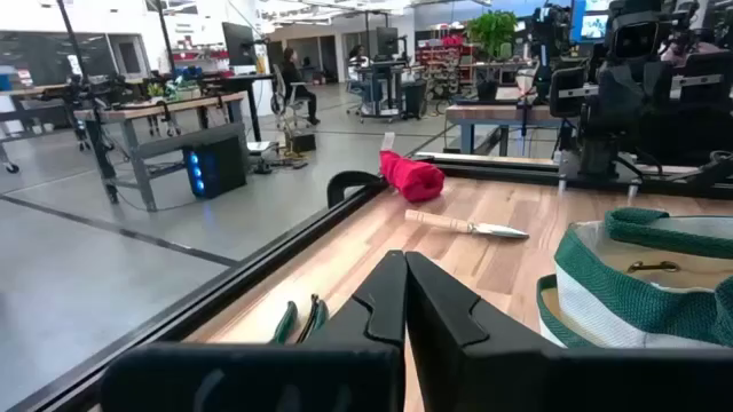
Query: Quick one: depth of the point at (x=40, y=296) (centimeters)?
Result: 211.9 cm
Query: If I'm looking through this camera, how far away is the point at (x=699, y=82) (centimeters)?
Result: 45.4 cm
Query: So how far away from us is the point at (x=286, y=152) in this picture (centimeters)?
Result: 446.0 cm
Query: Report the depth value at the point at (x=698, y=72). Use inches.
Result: 17.8 in
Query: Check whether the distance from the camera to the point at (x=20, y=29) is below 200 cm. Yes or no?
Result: no
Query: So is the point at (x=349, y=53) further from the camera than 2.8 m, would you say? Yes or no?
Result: yes
